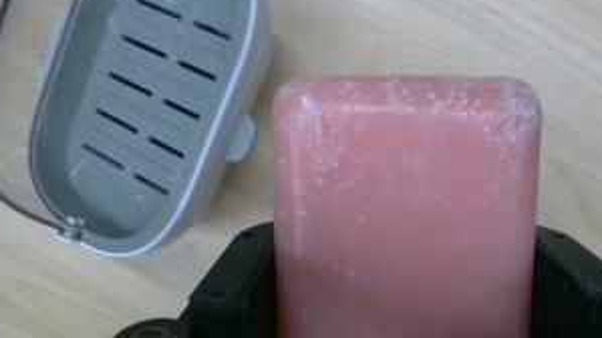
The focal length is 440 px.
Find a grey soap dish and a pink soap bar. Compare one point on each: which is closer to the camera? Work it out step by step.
Grey soap dish: at (111, 123), depth ≈ 18.5 cm
Pink soap bar: at (405, 153), depth ≈ 7.5 cm
Depths: 7.5 < 18.5
Answer: pink soap bar
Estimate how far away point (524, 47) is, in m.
0.200
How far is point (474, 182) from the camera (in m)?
0.076
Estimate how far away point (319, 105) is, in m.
0.075
